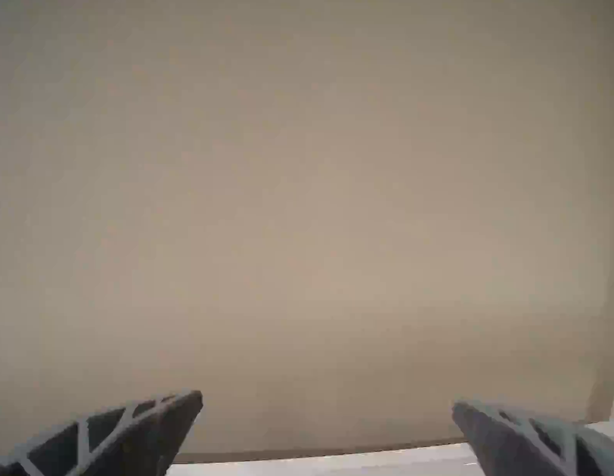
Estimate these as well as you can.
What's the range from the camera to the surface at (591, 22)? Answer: Close to 38.6 inches.
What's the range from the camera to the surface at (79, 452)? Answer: Close to 2.6 inches.
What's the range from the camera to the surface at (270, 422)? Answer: Close to 36.3 inches.
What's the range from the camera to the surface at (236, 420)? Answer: Close to 35.9 inches.
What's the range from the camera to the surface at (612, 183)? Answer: Close to 40.2 inches.
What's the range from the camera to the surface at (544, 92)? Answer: Close to 38.3 inches.
